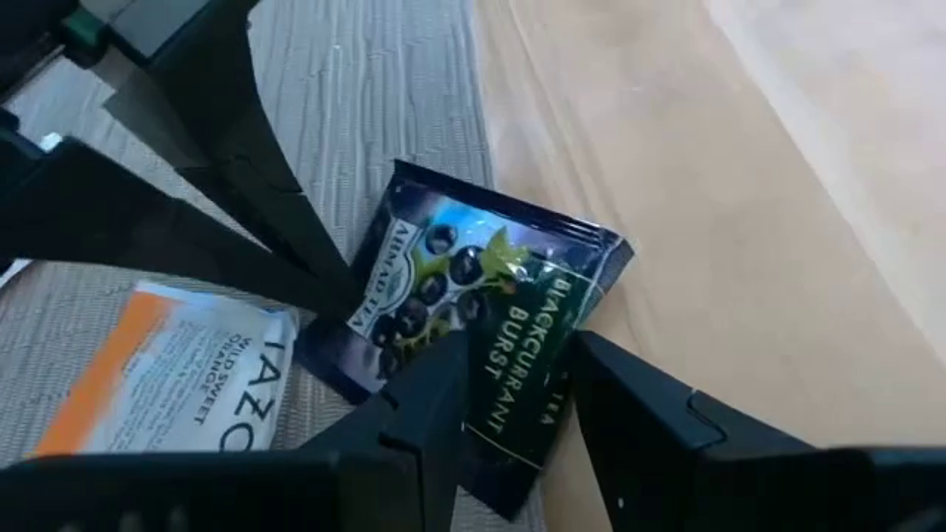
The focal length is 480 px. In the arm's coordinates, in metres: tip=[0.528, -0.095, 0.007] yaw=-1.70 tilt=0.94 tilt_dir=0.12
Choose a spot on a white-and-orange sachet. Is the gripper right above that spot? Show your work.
White-and-orange sachet: pixel (155, 376)
Where the gripper would land: (528, 349)
Error right in the image ≈ -0.115 m
Error up in the image ≈ 0.006 m (measured parallel to the ground, though from here the point appears below the landing spot)
Image right, in the arm's axes = (cos(yaw), sin(yaw)) = (cos(-1.70), sin(-1.70)) = (-0.129, -0.992)
Image up, in the arm's axes = (-sin(yaw), cos(yaw)) = (0.992, -0.129)
Move = error right × image right + error up × image up = -0.115 × (-0.129, -0.992) + 0.006 × (0.992, -0.129) = (0.021, 0.113) m
New position = tip + move = (0.528, -0.095) + (0.021, 0.113) = (0.549, 0.018) m
Length of the move = √(0.021² + 0.113²) = 0.115 m
Lined up (within 0.02 m)? 0.115 ≥ 0.02, so no
